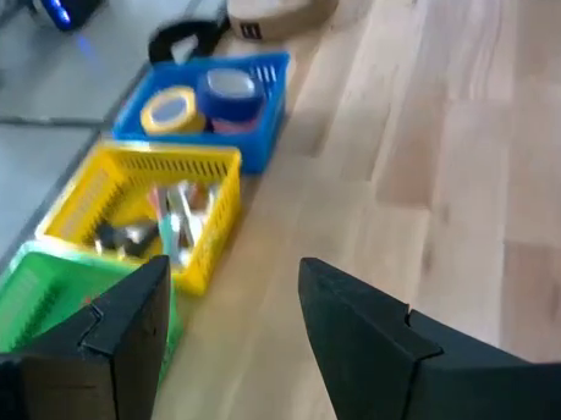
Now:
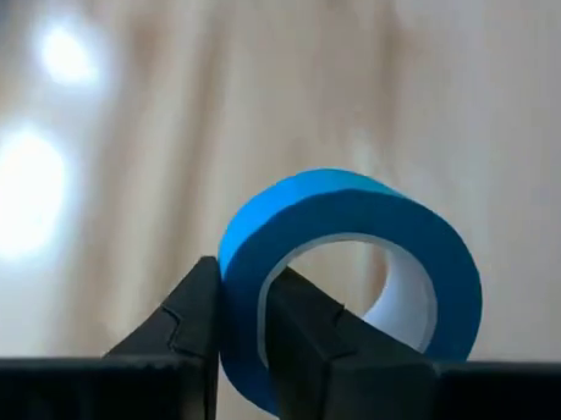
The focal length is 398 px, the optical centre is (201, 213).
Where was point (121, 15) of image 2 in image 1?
[555, 267]
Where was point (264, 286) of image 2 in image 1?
on the gripper
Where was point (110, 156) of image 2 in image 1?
out of view
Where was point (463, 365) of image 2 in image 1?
on the gripper
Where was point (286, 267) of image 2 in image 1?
on the gripper
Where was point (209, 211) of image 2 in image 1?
out of view
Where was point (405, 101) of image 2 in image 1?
out of view
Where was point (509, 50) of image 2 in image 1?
out of view
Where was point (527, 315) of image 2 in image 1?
out of view
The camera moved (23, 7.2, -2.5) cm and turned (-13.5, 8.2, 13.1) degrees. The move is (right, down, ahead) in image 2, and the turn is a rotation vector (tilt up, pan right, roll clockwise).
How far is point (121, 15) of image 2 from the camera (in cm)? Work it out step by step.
Match in image 1: (555, 267)
Lens distortion: small
With the camera's turn undone = (555, 267) rotated by (13.5, -8.2, -13.1) degrees = (462, 104)
Parallax in x = 462 - 121 = 341 px
Pixels from centre = 462 - 201 = 261 px
Depth = (focal length * move right - pixels from centre * move ahead) / parallax = (398 * 23 - 261 * (-2.5)) / 341 = (9154 - (-652.5)) / 341 = 9806.5 / 341 = 28.8 cm
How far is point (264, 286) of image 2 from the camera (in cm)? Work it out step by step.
Match in image 1: it moves with the camera, so can't triangulate
Depth by eye: about 8.8 cm
